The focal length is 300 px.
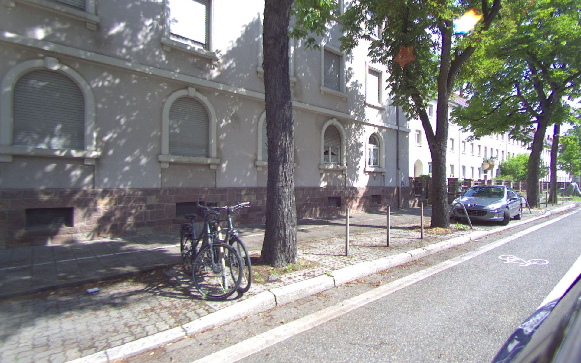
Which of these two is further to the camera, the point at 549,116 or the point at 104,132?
the point at 549,116

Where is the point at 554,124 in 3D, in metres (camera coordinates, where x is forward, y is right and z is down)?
(18.73, 16.69, -3.23)

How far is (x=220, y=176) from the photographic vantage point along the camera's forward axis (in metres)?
9.00

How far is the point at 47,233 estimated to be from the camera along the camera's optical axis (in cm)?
628

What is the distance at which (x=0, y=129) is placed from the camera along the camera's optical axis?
5.89 m

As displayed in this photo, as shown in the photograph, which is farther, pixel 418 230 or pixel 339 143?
pixel 339 143

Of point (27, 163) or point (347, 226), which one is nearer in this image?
point (27, 163)

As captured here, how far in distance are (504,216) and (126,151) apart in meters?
12.4

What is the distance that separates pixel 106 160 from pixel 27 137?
1491 mm

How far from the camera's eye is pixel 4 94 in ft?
19.4

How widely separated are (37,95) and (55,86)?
0.39 meters

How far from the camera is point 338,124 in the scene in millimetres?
12447

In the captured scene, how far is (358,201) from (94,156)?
9959mm

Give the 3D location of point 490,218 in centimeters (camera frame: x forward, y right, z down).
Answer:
(1081, 732, 140)

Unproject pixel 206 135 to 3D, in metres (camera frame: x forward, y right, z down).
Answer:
(8.81, -2.36, -1.20)

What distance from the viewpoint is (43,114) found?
6421 mm

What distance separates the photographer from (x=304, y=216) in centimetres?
1114

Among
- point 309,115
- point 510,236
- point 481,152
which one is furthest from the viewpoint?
point 481,152

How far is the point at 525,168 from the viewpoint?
4318 centimetres

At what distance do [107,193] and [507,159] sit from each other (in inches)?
2259

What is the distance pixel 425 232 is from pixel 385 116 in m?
7.68

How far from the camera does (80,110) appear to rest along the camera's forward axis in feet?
22.5

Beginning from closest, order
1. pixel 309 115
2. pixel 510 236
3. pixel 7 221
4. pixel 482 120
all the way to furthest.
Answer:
1. pixel 7 221
2. pixel 510 236
3. pixel 309 115
4. pixel 482 120
